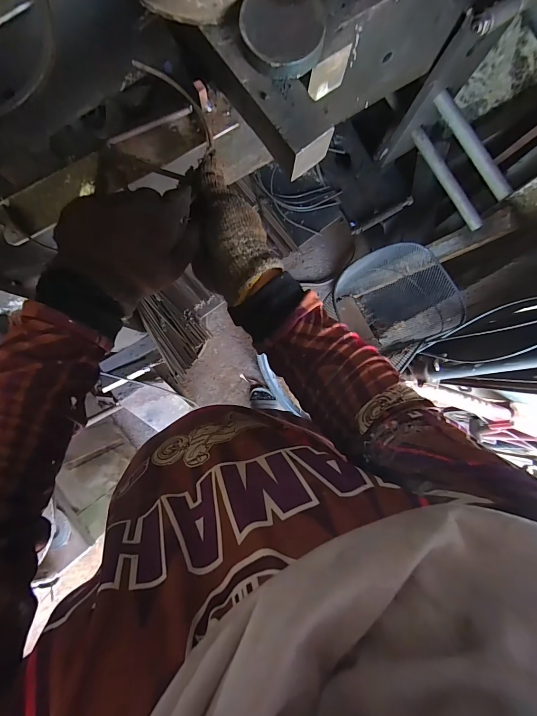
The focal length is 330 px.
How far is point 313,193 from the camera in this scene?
948 mm

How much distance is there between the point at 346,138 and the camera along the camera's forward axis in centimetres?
93.7

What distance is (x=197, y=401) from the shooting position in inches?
52.45

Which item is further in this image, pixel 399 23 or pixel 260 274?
pixel 399 23

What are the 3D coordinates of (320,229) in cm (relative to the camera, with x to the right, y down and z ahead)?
(15.1, -37.2, 95.1)

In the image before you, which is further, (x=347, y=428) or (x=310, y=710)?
(x=347, y=428)

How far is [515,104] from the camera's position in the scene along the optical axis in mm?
799

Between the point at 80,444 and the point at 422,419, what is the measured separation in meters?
1.069

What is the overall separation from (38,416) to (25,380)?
1.16 inches

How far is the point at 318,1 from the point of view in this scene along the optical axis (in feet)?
1.004

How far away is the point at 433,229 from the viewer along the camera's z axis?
1.110 metres

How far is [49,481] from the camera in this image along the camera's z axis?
265 millimetres

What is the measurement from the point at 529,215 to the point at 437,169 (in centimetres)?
26.6

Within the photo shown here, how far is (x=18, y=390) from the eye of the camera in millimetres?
246

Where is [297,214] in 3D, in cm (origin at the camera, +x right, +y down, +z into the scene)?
(8.3, -41.2, 94.2)

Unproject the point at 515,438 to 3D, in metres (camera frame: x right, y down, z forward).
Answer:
(0.757, 0.248, 1.010)

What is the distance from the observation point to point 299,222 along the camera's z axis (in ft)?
3.096

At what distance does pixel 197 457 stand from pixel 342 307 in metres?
0.684

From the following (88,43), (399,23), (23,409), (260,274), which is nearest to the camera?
(23,409)

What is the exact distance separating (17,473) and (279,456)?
191 millimetres

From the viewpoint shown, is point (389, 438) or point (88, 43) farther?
point (88, 43)

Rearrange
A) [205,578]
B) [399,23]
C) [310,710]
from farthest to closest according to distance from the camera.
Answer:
[399,23] → [205,578] → [310,710]

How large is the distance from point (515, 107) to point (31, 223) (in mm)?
1061
